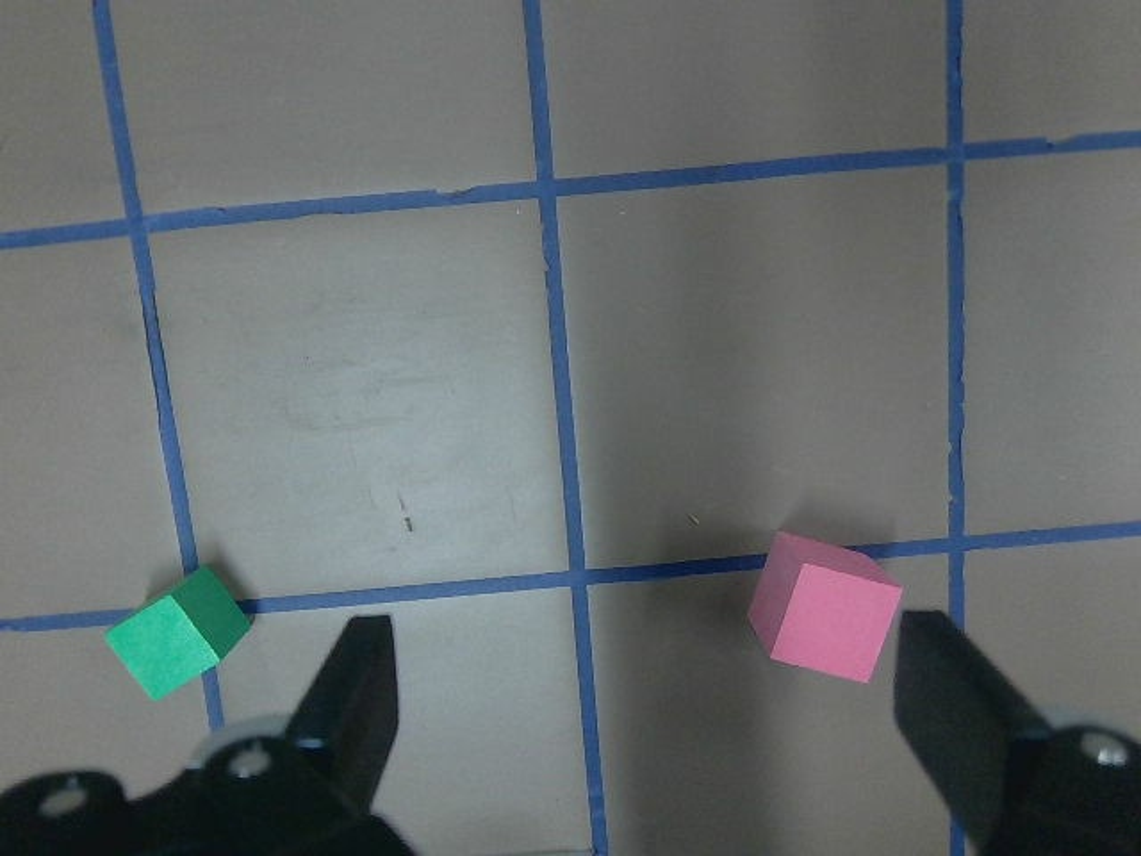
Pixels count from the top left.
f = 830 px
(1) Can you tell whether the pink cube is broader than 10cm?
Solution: No
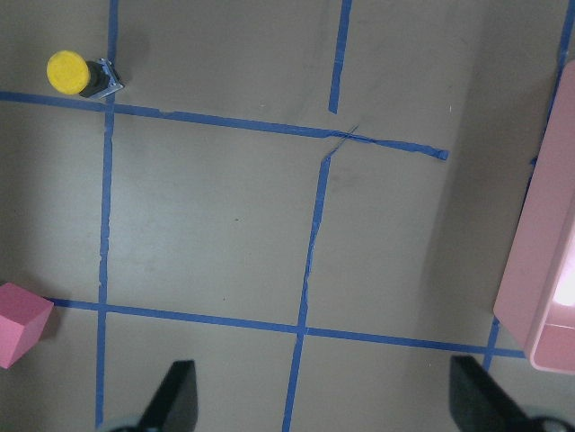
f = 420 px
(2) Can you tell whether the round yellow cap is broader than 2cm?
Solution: Yes
